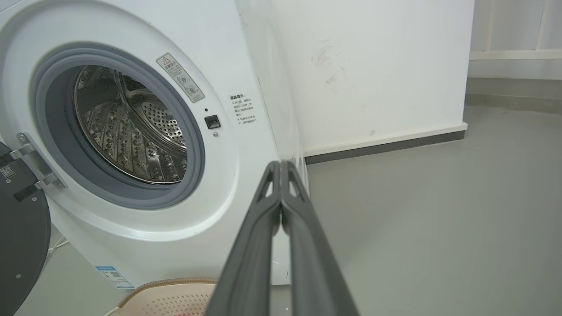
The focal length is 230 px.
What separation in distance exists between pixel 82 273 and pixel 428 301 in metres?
1.128

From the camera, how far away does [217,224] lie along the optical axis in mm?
481

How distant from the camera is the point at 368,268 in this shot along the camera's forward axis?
1.951ft

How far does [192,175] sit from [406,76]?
87.5 cm

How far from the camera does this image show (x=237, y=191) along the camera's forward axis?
431 millimetres

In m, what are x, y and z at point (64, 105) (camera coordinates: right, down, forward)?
(-0.454, -0.109, 0.449)

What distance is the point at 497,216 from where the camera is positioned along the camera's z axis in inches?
24.57

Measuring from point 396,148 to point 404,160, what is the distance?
0.083 metres

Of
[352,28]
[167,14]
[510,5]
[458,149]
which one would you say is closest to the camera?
[167,14]

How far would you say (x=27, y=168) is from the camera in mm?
433

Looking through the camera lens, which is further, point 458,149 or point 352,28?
point 458,149

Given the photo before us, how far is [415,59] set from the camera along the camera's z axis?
85.3 centimetres

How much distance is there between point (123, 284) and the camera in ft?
2.136

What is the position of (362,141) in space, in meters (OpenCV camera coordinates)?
(0.362, -0.074, 1.018)

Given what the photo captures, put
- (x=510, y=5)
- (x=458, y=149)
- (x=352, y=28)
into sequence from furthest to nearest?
1. (x=510, y=5)
2. (x=458, y=149)
3. (x=352, y=28)

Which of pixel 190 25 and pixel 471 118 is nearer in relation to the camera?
pixel 190 25

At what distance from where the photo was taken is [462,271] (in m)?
0.528

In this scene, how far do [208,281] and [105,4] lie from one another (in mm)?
543

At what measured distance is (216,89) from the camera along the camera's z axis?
33.5 centimetres

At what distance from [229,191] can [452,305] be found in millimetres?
534

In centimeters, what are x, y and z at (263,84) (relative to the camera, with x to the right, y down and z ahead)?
(-2.8, -11.7, 35.9)

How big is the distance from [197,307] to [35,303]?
0.725 meters

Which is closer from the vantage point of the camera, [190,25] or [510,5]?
[190,25]
